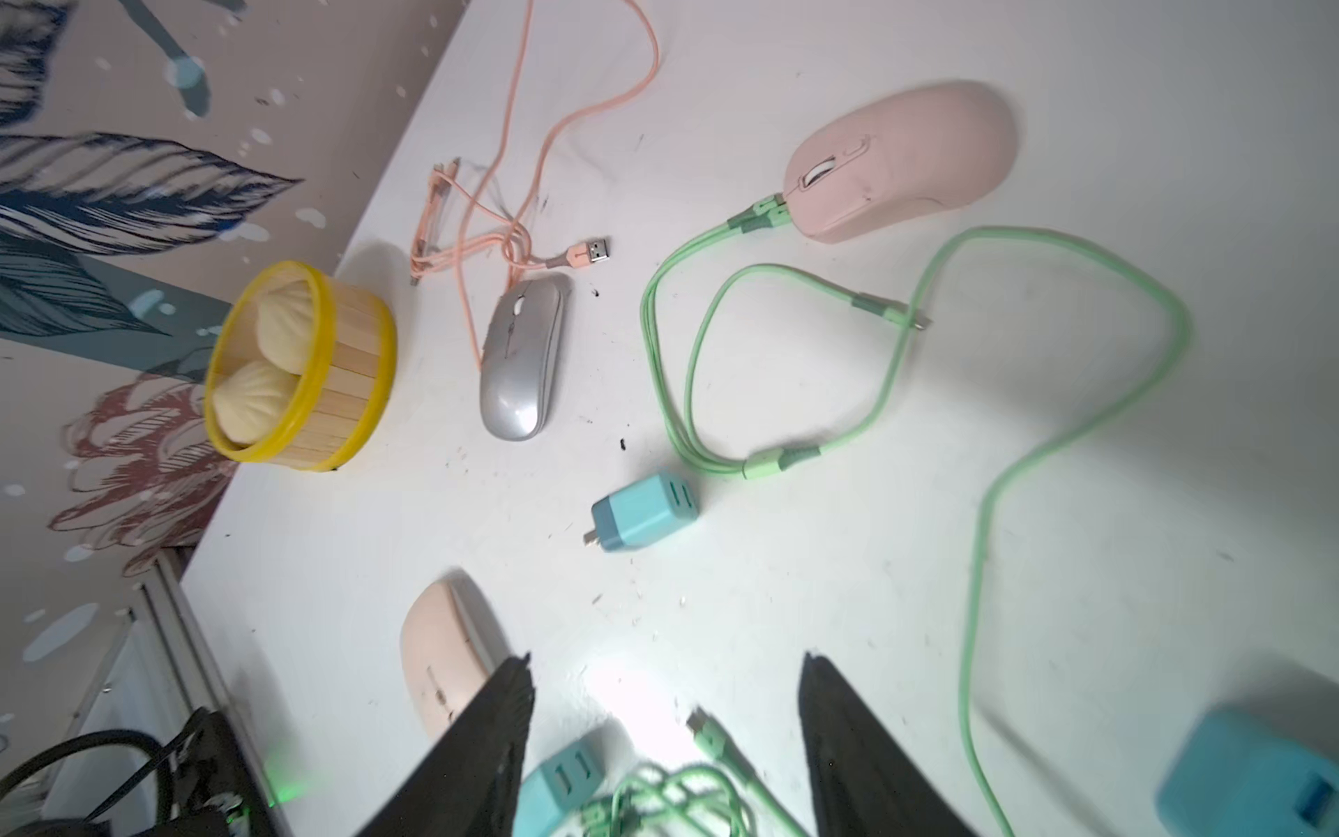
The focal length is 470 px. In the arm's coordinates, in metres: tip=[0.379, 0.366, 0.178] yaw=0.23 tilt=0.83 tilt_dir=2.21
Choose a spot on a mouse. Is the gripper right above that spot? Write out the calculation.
Mouse: at (918, 155)
Where the gripper would land: (797, 609)
Gap right in the image ≈ 0.078 m
Gap up in the image ≈ 0.197 m
Image right, in the arm's axes = (cos(yaw), sin(yaw)) = (cos(0.23), sin(0.23)) = (0.974, 0.228)
Image up, in the arm's axes = (-sin(yaw), cos(yaw)) = (-0.228, 0.974)
Move = gap right · image right + gap up · image up = 0.078 · (0.974, 0.228) + 0.197 · (-0.228, 0.974) = (0.031, 0.210) m
Target = tip + move = (0.379, 0.366) + (0.031, 0.210) = (0.410, 0.576) m
Length of the move = √(0.031² + 0.210²) = 0.212 m
Lined up (within 0.02 m)? 0.212 ≥ 0.02, so no
